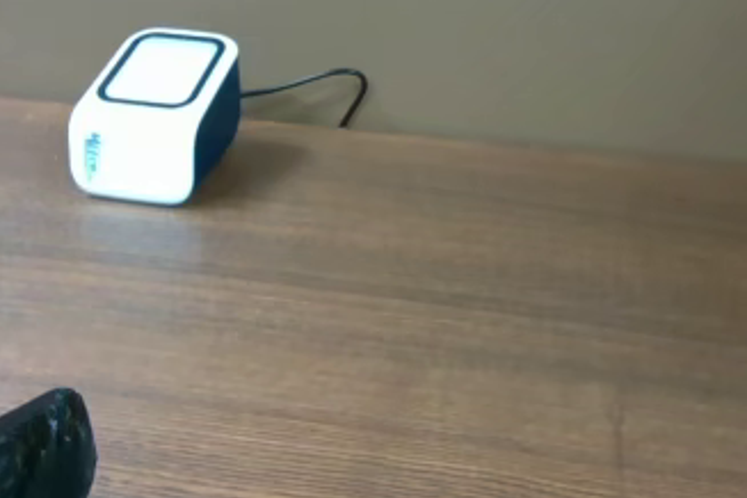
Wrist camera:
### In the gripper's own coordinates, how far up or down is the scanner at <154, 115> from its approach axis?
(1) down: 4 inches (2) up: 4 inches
(1) down: 4 inches

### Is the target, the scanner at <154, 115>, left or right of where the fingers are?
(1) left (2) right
(1) left

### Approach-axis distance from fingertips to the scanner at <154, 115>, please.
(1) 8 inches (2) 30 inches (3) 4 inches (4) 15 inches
(4) 15 inches

